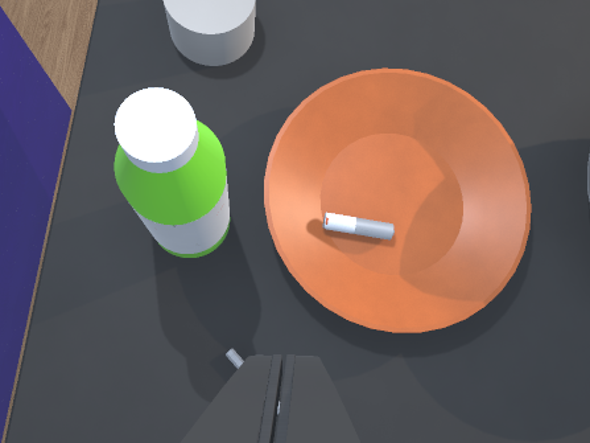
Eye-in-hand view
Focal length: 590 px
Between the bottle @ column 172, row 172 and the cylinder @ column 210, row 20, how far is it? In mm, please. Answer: ~161 millimetres
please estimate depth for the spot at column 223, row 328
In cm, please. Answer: ~36.1 centimetres
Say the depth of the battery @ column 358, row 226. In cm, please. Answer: ~36.6 centimetres
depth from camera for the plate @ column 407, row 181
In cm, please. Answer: ~38.8 centimetres
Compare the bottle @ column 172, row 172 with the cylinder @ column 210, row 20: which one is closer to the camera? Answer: The bottle
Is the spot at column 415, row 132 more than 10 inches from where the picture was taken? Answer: Yes
